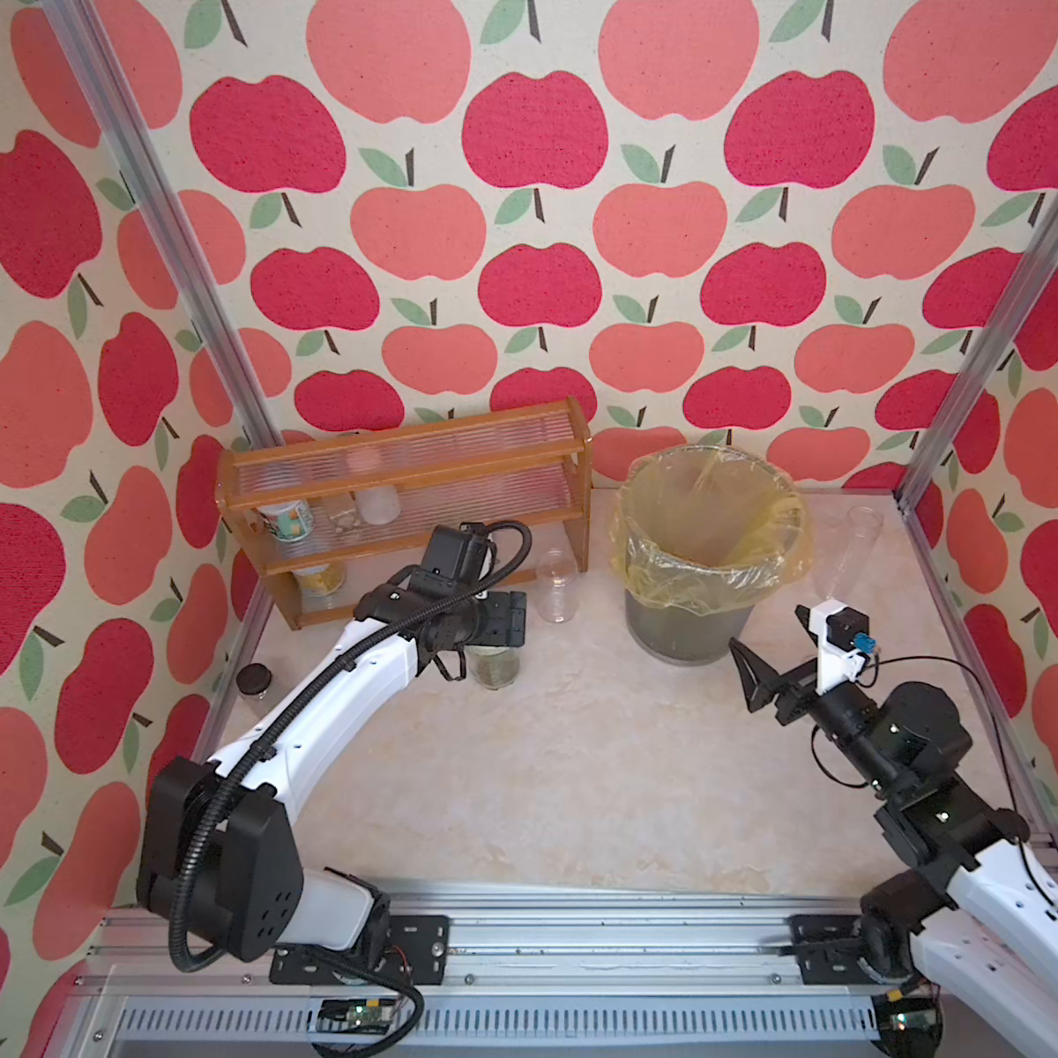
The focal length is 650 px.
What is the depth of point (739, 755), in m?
0.907
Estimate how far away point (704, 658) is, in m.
0.998
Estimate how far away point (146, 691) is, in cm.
84.4
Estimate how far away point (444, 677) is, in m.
0.696
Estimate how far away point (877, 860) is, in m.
0.821
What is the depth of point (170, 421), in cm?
89.2
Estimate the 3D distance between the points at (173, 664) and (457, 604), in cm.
47.7
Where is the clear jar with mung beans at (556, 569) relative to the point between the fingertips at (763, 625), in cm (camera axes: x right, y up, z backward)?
-23.9, 5.8, -25.8
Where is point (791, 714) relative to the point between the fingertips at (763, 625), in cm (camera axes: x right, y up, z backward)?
0.8, -8.5, 6.5
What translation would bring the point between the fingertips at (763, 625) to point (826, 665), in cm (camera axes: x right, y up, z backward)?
2.9, -2.7, 10.3
